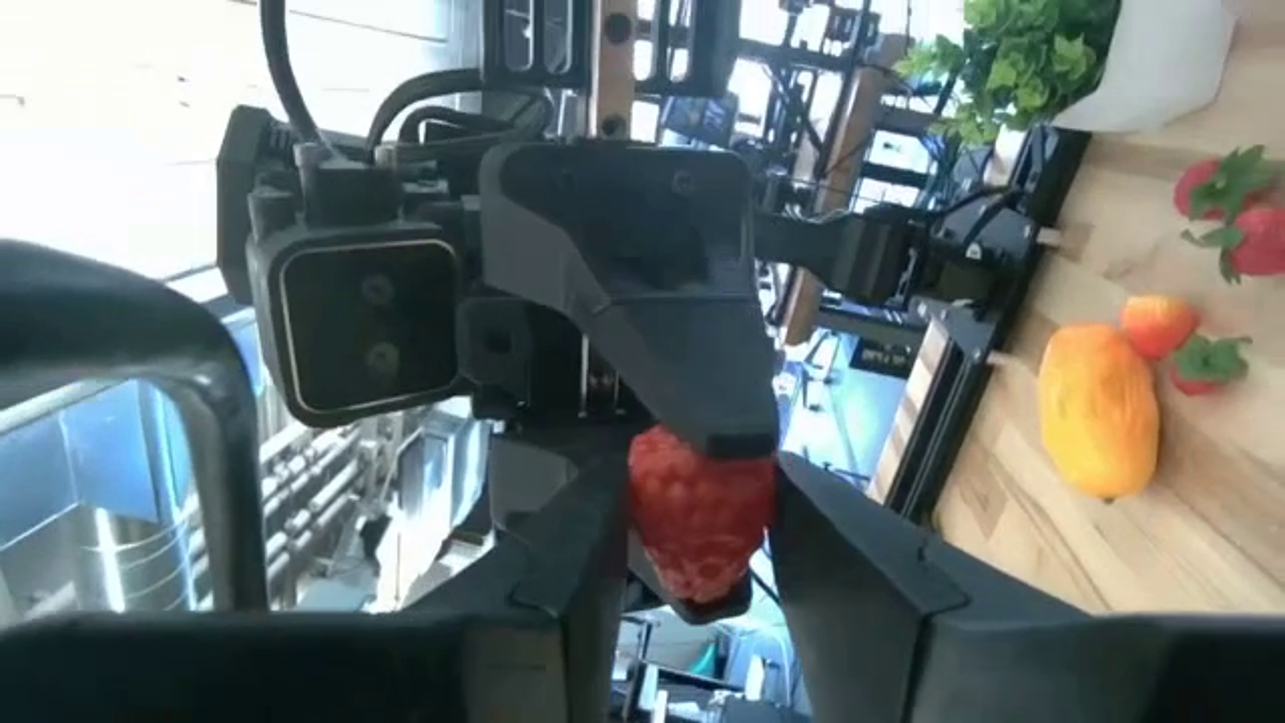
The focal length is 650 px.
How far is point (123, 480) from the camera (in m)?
2.502
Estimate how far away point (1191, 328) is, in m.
0.345
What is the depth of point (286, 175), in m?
0.195
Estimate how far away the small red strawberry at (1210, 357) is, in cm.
33.8
